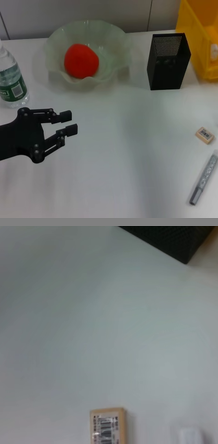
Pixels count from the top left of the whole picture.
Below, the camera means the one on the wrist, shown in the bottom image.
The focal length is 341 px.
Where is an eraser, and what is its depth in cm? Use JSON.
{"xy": [107, 427], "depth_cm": 21.5}
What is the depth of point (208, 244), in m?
0.268
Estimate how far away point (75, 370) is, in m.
0.241
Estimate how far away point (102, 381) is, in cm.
23.7
